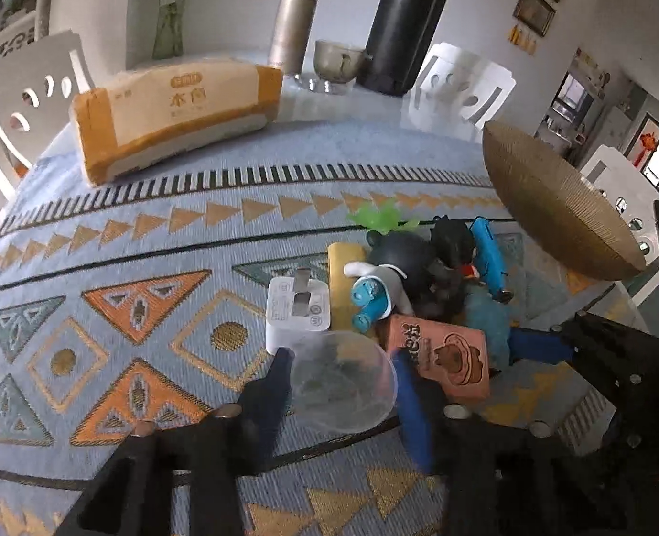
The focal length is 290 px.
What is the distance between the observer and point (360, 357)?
119mm

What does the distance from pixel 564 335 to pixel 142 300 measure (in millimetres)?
234

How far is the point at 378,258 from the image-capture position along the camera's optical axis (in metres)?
0.158

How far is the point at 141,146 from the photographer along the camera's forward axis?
0.605 feet

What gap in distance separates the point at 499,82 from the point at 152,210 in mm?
808

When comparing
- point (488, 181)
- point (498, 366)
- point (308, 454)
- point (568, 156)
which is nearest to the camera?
point (308, 454)

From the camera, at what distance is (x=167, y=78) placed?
6.86 inches

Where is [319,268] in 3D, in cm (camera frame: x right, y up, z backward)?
(-0.6, -0.1, -17.6)

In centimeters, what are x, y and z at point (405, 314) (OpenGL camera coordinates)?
(3.9, -2.4, -14.6)

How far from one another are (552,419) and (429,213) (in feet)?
0.631

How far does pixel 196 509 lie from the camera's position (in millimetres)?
40

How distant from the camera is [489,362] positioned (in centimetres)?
14.0

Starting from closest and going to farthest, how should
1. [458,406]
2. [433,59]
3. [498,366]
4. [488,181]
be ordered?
1. [458,406]
2. [498,366]
3. [488,181]
4. [433,59]

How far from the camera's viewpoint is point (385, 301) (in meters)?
0.133

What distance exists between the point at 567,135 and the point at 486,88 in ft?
13.747

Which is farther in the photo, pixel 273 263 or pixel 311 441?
pixel 273 263

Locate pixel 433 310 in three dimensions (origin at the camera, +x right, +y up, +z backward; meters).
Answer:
(0.056, -0.022, -0.151)

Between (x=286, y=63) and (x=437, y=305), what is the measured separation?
1.661 ft

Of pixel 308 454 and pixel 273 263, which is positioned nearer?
pixel 308 454

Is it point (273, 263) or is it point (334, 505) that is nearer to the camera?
point (334, 505)

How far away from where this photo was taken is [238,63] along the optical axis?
0.709ft

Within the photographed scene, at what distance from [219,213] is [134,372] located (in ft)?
0.390

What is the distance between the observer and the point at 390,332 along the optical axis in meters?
0.136
